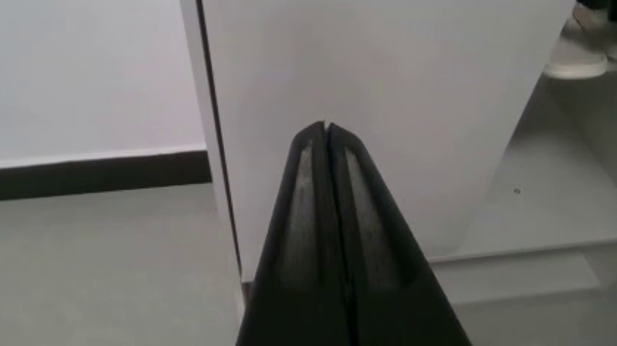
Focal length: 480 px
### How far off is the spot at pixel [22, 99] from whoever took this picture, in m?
around 0.525 metres

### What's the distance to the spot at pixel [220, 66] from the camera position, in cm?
around 26.0 centimetres

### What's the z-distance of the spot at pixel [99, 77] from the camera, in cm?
around 52.0 centimetres

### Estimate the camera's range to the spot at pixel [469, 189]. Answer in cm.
around 38.6 centimetres

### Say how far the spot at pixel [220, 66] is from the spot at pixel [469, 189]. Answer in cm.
around 22.8 centimetres

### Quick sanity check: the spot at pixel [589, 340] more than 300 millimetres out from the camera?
yep

